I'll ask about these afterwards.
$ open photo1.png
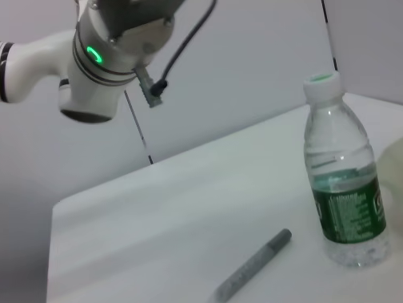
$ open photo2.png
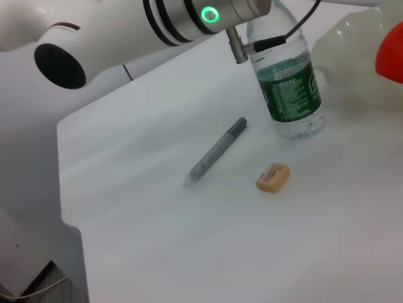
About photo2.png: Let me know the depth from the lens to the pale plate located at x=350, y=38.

about 19.9 in

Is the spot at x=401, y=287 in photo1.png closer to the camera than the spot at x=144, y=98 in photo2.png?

yes

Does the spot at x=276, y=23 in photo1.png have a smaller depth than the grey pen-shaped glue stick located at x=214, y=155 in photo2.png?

no

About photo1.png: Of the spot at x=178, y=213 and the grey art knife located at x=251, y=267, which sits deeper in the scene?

the spot at x=178, y=213

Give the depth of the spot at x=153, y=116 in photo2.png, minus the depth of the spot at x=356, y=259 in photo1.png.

8.5 in

